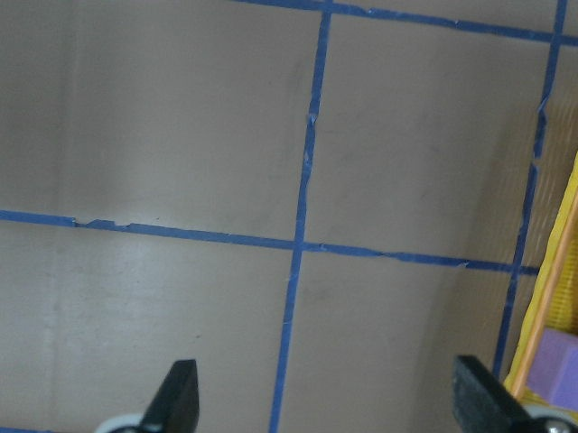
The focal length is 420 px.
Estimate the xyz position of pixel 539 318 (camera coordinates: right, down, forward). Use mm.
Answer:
(239, 103, 406)

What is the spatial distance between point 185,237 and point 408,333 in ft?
0.853

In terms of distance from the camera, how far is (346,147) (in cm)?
42.7

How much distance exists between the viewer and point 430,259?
444 mm

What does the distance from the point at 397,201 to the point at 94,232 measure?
1.035 feet

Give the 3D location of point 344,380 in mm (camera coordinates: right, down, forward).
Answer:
(55, 183, 457)

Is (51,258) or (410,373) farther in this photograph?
(410,373)

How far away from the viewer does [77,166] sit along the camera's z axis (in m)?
0.421

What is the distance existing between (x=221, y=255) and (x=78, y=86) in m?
0.221

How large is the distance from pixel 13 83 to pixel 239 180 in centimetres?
24.2

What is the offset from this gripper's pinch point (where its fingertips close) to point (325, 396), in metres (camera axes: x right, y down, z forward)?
(0.023, 0.141, 0.299)

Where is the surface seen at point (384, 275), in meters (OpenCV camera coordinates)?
(0.096, 0.066, 0.445)

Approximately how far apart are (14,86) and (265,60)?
248mm

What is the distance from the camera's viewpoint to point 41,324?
0.439 metres

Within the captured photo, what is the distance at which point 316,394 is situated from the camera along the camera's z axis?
1.502 ft

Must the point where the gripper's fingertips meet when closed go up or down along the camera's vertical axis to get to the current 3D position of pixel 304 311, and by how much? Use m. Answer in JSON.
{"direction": "down", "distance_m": 0.045}

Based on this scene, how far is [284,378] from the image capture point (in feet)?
1.491

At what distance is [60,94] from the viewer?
412 millimetres

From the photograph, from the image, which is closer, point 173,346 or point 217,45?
point 217,45

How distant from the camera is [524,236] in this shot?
44.4 centimetres

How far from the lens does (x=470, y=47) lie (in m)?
0.419

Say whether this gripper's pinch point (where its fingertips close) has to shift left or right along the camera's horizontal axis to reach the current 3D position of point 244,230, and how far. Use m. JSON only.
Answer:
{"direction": "left", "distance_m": 0.063}

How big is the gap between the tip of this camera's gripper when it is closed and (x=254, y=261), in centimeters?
28.4

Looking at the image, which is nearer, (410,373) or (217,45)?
(217,45)

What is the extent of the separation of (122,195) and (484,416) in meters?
0.390
